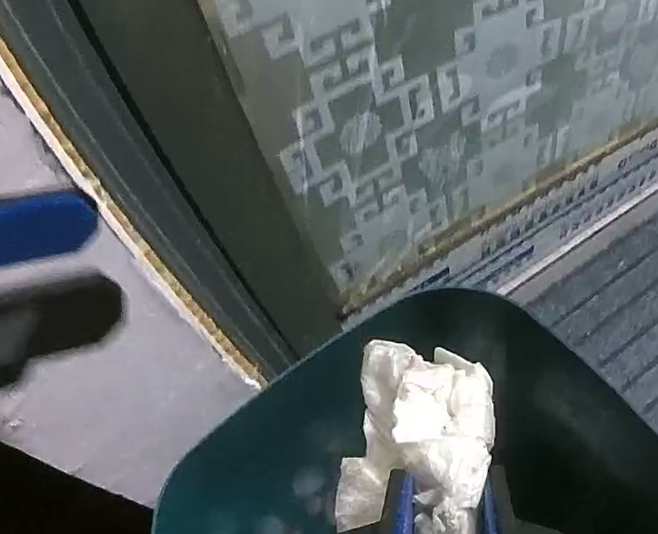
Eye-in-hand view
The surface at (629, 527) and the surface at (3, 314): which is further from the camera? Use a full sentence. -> Between the surface at (629, 527) and the surface at (3, 314), the object deeper in the scene is the surface at (629, 527).
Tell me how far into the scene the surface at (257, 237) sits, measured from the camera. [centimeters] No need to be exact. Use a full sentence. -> From where the picture was taken, the surface at (257, 237) is about 34 cm away.
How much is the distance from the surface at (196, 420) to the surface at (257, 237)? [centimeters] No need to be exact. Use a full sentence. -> The vector from the surface at (196, 420) to the surface at (257, 237) has a length of 13 cm.
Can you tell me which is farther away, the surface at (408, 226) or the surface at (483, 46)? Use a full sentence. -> In this photo, of the surface at (408, 226) and the surface at (483, 46), the more distant one is the surface at (408, 226).
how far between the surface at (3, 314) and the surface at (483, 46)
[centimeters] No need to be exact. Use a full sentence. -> From the surface at (3, 314) to the surface at (483, 46) it is 32 cm.
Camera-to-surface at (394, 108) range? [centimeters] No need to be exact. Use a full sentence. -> The picture puts the surface at (394, 108) at a depth of 34 cm.
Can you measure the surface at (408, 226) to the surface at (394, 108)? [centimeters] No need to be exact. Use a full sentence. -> The surface at (394, 108) lies at a distance from the surface at (408, 226) of about 11 cm.
